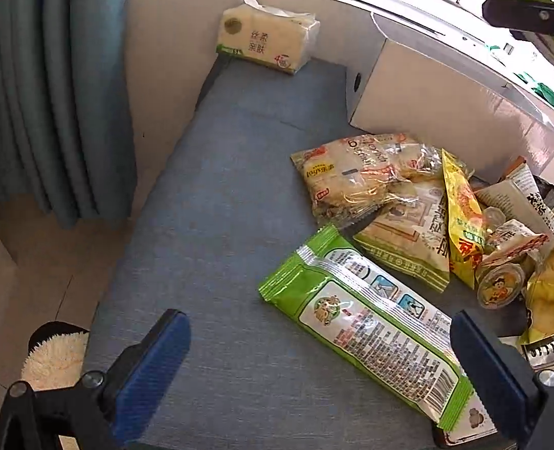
The grey table at pixel (206, 224) lies at a distance from the point at (522, 242) of about 0.240 m.
Along the camera's viewing axis, the long green packet at pixel (370, 327) is 0.172 m out.
The real-world distance between the white box at pixel (437, 107) and the long green packet at pixel (370, 327) is approximately 0.275 m.
Ranking the tissue pack at pixel (268, 40) and the notebook at pixel (539, 352) by depth, the farther comes out as the tissue pack.
The camera depth at the grey table at pixel (206, 224) is 0.222 m.
